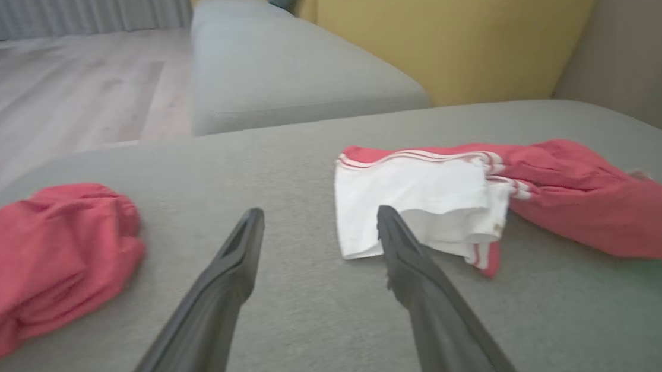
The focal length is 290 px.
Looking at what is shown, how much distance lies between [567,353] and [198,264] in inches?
10.68

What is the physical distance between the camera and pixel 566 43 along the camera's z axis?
0.682 m

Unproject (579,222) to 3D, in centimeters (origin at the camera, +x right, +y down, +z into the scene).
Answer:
(19.5, 2.8, 22.8)

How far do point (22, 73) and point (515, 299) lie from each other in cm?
278.4

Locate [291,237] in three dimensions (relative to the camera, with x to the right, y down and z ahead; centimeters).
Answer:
(-3.4, 4.5, 24.8)

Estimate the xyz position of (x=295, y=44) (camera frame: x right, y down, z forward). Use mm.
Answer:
(-108, -433, 887)

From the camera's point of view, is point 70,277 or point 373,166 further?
point 373,166

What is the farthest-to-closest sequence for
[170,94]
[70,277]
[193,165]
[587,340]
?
[170,94], [193,165], [587,340], [70,277]

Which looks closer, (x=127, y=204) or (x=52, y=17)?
(x=127, y=204)

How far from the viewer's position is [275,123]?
1.952 ft

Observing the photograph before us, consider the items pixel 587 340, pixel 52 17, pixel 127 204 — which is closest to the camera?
pixel 587 340

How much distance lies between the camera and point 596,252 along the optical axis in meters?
0.258

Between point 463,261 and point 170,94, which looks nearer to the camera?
point 463,261

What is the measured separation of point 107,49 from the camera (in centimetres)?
225.4

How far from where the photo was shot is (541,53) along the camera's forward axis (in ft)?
2.191

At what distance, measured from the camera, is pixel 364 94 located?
65.6 centimetres

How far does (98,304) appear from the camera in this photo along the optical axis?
0.586ft

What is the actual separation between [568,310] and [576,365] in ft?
0.132

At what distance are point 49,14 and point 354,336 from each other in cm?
406.4

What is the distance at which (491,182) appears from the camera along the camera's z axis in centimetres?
22.6

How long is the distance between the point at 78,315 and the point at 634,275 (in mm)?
429

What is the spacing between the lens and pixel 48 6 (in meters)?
2.555

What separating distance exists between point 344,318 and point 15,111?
1.940 meters
